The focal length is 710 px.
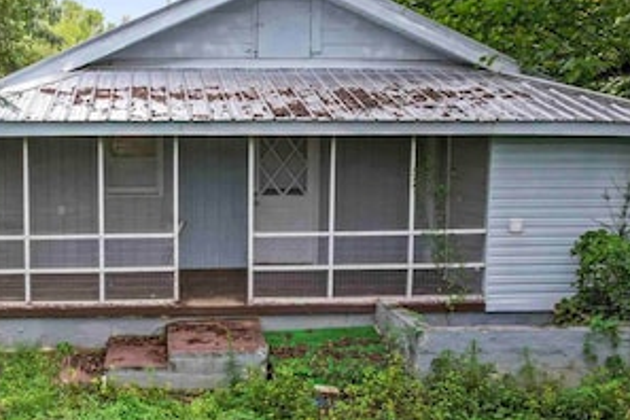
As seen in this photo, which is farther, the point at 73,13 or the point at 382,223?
the point at 73,13

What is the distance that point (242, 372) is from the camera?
22.1 ft

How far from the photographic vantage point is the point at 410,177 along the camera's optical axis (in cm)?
942

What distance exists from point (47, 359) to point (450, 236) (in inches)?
201

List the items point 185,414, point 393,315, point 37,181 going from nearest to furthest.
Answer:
point 185,414, point 393,315, point 37,181

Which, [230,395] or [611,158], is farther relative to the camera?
[611,158]

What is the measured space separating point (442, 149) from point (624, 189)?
2.27 m

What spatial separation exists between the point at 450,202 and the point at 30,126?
5.77 m

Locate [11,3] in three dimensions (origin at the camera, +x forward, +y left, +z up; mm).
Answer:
(13710, 6162, 4223)

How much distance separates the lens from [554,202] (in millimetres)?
9147

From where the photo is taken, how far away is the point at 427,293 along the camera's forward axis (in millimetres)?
9191

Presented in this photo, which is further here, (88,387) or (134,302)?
(134,302)

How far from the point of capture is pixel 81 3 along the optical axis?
67760 millimetres

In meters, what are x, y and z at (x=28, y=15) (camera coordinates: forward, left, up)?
(14.70, 6.22, 4.23)

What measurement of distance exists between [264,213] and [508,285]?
331 centimetres

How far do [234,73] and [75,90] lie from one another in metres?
2.34

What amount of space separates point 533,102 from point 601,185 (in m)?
1.27

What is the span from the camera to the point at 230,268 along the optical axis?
1025 cm

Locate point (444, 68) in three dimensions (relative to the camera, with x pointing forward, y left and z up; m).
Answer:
(10.81, -1.80, 2.03)

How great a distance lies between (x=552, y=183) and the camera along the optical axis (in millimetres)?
9107

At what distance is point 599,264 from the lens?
27.3ft

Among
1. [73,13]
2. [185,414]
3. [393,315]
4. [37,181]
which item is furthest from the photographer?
[73,13]

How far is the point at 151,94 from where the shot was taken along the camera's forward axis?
8481mm
